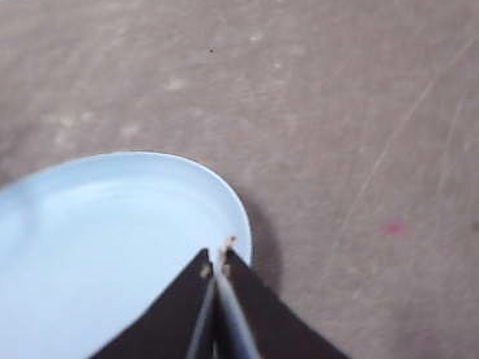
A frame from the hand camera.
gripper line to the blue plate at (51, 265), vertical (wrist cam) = down 10.8 centimetres
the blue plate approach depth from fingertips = 17.0 centimetres
